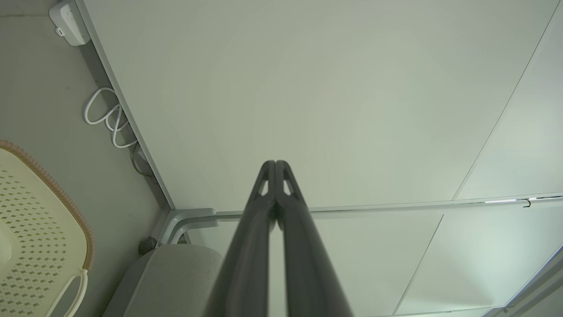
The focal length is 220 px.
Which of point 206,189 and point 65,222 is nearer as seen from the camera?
point 65,222

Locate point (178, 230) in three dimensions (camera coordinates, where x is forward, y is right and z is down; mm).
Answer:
(911, -434, 339)

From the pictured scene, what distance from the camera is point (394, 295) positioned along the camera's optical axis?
131.5 centimetres

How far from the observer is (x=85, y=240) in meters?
0.391

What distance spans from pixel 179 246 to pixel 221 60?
1.921ft

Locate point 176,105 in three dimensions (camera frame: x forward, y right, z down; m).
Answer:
(0.632, -0.308, -0.138)

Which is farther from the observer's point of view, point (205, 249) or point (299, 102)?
point (205, 249)

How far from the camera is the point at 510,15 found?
0.492m

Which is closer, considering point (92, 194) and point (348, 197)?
point (92, 194)

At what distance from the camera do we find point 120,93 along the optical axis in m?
0.611

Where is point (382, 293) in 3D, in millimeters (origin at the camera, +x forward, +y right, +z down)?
(1292, 633, 872)

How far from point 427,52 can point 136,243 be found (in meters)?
1.087

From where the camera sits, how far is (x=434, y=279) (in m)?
1.190

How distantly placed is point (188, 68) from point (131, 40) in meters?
0.151

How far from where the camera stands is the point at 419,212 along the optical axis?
0.879 m

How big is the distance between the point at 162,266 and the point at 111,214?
0.224m

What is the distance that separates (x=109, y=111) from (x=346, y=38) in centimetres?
72.2

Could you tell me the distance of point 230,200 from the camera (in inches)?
33.92

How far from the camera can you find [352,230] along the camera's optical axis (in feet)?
3.158

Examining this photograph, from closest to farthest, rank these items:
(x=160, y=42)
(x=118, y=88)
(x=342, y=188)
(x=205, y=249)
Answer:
(x=160, y=42), (x=118, y=88), (x=205, y=249), (x=342, y=188)

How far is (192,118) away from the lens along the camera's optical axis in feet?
2.149

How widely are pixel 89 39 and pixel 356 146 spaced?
0.833 m

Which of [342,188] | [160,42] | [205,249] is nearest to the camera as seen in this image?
[160,42]
